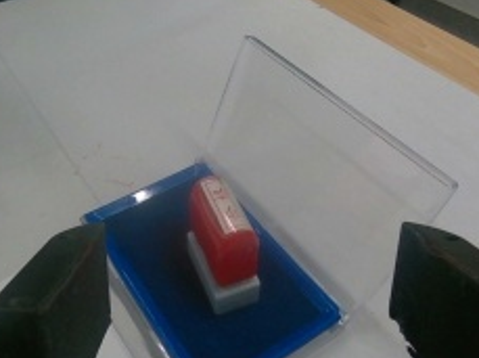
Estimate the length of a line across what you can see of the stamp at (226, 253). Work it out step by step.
Real size ≈ 6.6 cm
Endpoints: (195, 180), (248, 303)
Size in pixels = √((248 − 195)² + (303 − 180)²) = 134 px
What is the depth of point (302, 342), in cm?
21.6
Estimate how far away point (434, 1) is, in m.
1.56
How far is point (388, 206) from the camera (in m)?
0.21
